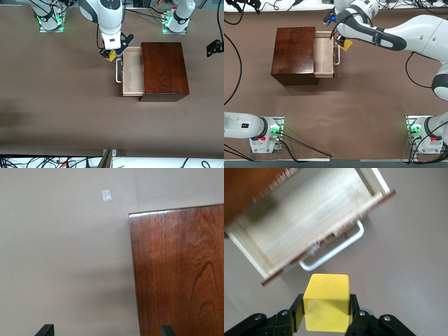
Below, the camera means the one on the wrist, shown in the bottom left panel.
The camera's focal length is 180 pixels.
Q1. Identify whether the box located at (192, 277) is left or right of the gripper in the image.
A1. Right.

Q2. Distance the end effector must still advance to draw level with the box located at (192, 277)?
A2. 21.8cm.

